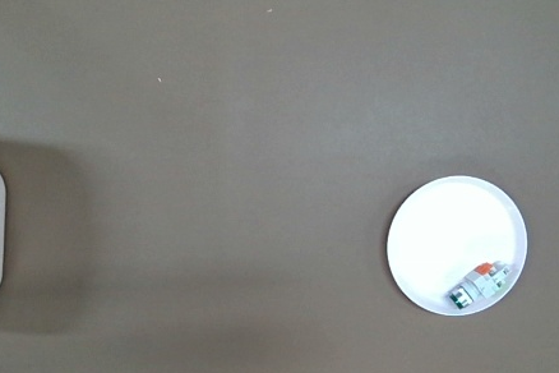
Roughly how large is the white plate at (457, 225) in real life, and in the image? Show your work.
Real span ≈ 18.4 cm
Edge pixels: (387, 245), (526, 245)
Apparent span = 526 − 387 = 139 px
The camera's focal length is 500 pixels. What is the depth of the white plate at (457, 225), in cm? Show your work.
Depth = focal length × real span / apparent span = 500 × 18.4 / 139 = 66.2 cm
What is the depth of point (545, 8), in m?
0.630
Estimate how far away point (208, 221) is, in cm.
66.2
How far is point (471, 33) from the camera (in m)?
0.634
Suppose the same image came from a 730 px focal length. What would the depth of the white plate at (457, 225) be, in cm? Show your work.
Depth = focal length × real span / apparent span = 730 × 18.4 / 139 = 96.6 cm
